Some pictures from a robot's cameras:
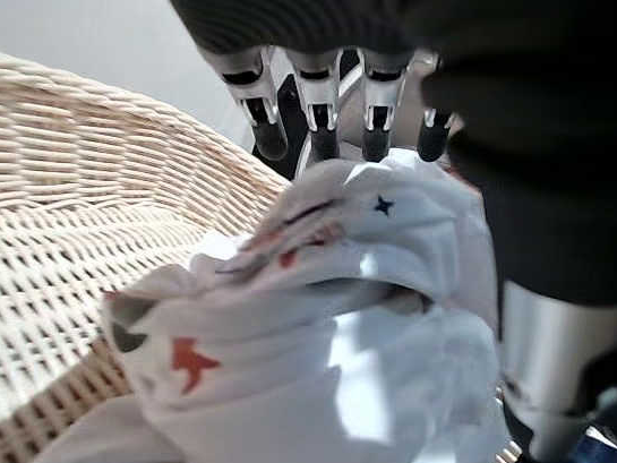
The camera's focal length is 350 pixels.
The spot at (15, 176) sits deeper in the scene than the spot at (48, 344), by 5.1 centimeters.
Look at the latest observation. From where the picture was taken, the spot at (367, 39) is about 7.4 centimeters away.
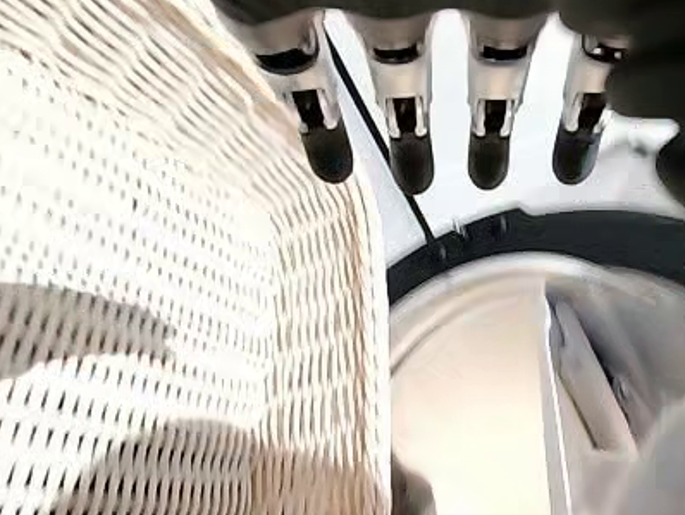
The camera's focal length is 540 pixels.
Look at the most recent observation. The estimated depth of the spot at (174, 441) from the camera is 23.6 centimeters.
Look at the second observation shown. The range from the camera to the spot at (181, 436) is 24.0 centimeters.
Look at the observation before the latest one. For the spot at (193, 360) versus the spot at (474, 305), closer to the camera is the spot at (193, 360).
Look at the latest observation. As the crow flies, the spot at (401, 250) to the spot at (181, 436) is 22.7 centimeters.
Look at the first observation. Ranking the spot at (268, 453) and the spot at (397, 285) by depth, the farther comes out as the spot at (397, 285).
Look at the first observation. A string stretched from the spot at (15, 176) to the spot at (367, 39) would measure 18.4 centimeters.
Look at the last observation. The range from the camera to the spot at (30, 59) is 25.2 centimeters.
